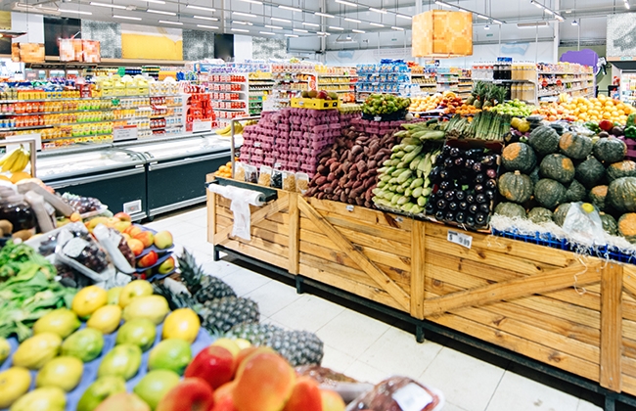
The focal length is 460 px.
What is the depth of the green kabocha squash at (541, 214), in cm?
293.6
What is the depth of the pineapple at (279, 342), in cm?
172.3
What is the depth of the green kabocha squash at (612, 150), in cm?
288.1
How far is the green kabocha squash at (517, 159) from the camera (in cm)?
310.0
